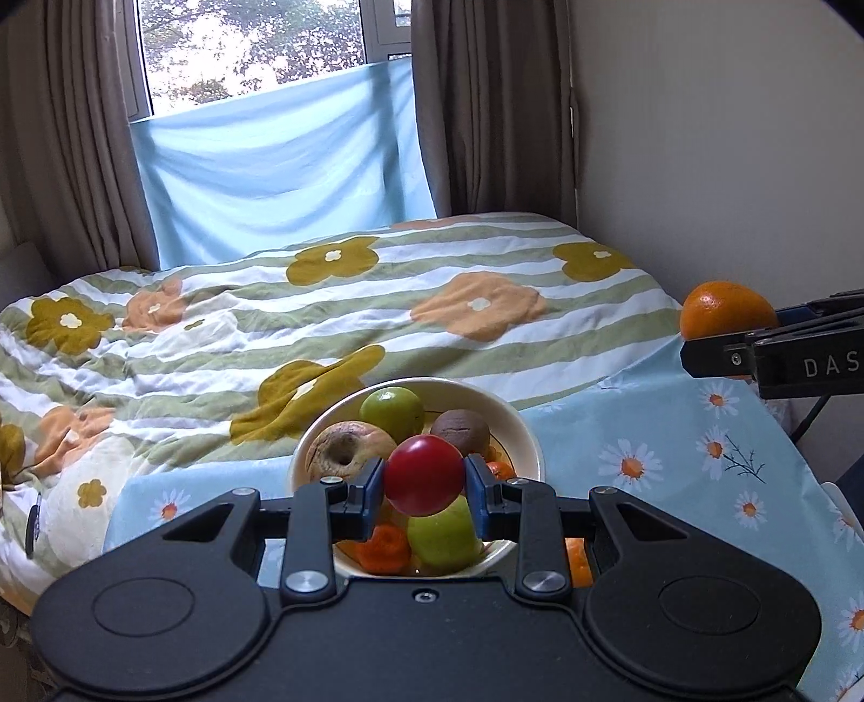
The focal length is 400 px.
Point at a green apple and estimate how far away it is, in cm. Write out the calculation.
Location: (397, 410)
Opposite edges: (369, 395), (422, 429)
Apparent span = sqrt((422 - 369)**2 + (429 - 395)**2) = 63 px
Physical span ~ 5.3 cm
Depth = focal length * physical span / apparent span = 400 * 5.3 / 63 = 33.7 cm
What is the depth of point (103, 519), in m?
0.494
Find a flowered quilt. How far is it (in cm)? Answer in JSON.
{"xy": [127, 373], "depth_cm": 81.5}
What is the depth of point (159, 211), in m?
1.250
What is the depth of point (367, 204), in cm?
146.8
